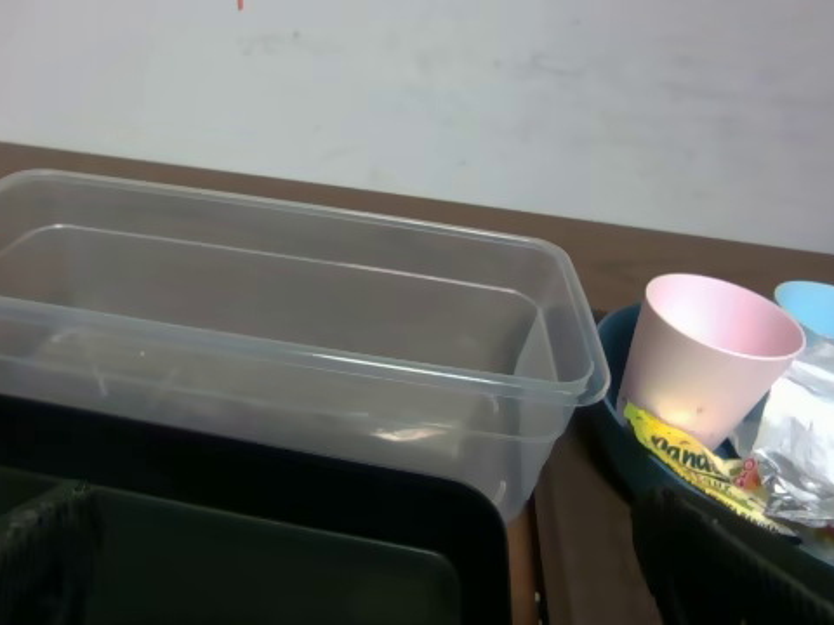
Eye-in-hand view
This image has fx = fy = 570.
If you ran np.fliplr on the photo, which side would the pale-pink cup appear on, right or left? Format: JSON
=> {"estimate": "left"}
If this photo were flipped vertically, would the pale-pink cup appear on the right or left side of the gripper? Format: JSON
=> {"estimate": "right"}
